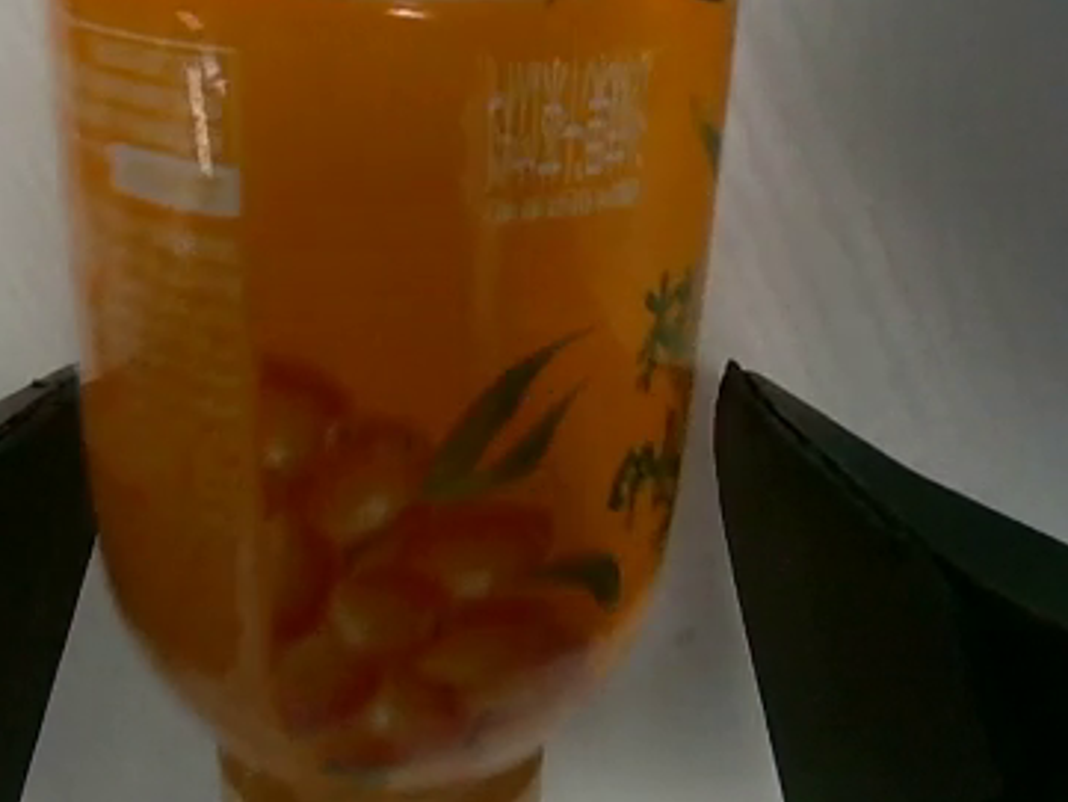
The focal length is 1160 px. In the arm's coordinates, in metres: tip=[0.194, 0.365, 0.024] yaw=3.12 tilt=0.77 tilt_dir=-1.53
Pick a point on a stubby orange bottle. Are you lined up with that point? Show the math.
Stubby orange bottle: at (400, 430)
Where the gripper would land if lowered straight down: (410, 398)
Gap right in the image ≈ 0.005 m
Gap up in the image ≈ 0.010 m (measured parallel to the ground, though from here the point appears below the landing spot)
Image right, in the arm's axes = (cos(yaw), sin(yaw)) = (cos(3.12), sin(3.12)) = (-1.000, 0.022)
Image up, in the arm's axes = (-sin(yaw), cos(yaw)) = (-0.022, -1.000)
Move = gap right × image right + gap up × image up = 0.005 × (-1.000, 0.022) + 0.010 × (-0.022, -1.000) = (-0.005, -0.010) m
Target = tip + move = (0.194, 0.365) + (-0.005, -0.010) = (0.189, 0.355) m
Distance to move = √((-0.005)² + (-0.010)²) = 0.011 m
Lined up (within 0.02 m)? 0.011 < 0.02, so yes
